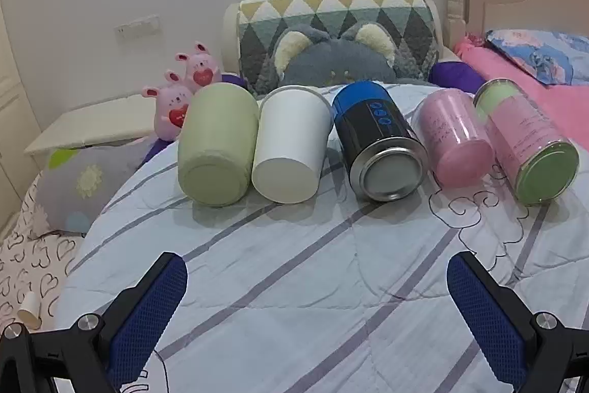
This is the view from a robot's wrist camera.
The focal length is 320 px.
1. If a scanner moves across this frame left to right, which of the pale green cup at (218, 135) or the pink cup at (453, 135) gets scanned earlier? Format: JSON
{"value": "the pale green cup"}
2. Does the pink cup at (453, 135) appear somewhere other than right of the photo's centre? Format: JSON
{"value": "no"}
